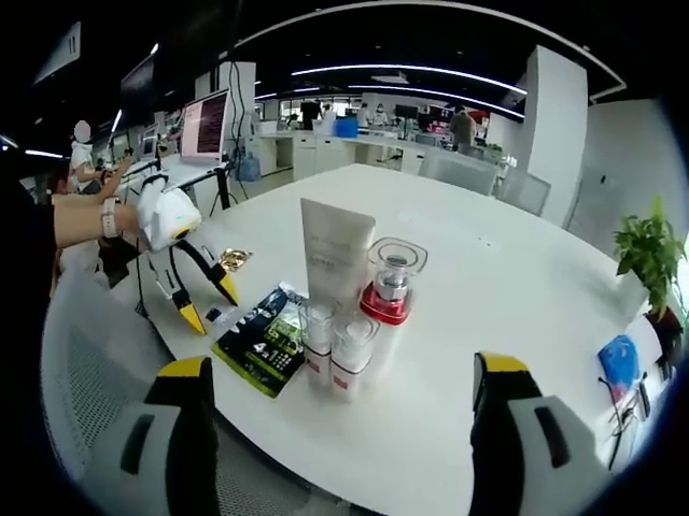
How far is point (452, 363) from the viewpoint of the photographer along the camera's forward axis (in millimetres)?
242

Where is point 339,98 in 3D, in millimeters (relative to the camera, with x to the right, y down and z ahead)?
(-78, -4165, 4848)

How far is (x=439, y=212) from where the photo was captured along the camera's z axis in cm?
65.7

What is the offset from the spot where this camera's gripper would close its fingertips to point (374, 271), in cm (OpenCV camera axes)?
(1.0, -4.6, 2.7)

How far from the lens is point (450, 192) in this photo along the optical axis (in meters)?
0.86

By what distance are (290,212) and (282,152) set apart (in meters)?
3.56

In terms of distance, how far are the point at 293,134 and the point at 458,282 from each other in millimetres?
3173

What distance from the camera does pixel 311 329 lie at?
16.2 centimetres

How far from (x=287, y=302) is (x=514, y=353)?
0.35 meters

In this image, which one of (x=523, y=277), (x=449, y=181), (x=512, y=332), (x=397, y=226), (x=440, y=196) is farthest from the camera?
(x=449, y=181)

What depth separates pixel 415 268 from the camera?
138mm

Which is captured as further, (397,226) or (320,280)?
(397,226)

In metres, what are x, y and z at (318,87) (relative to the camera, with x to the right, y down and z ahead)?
(-0.640, -4.463, 4.683)

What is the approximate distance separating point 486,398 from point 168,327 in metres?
0.38

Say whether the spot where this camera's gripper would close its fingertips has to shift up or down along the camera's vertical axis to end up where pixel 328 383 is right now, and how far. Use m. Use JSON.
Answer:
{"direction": "down", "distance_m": 0.068}

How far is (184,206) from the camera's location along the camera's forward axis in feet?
0.69

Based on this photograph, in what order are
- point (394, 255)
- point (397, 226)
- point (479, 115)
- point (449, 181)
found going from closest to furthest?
point (394, 255) → point (397, 226) → point (449, 181) → point (479, 115)

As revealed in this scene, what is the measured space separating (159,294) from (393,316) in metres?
0.40

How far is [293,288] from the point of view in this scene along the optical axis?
0.35 meters

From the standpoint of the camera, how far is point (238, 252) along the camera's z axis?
1.408 ft

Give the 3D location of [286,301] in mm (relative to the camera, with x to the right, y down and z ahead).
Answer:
(-82, 64, 324)

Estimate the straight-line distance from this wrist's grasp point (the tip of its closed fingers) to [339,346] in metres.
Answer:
0.03

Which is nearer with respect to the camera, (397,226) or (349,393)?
(349,393)

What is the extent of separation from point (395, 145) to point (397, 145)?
2.7cm

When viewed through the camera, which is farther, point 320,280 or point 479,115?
point 479,115

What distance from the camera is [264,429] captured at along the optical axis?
17.1cm

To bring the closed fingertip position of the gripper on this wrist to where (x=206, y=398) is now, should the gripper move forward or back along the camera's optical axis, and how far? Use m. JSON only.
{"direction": "back", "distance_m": 0.062}
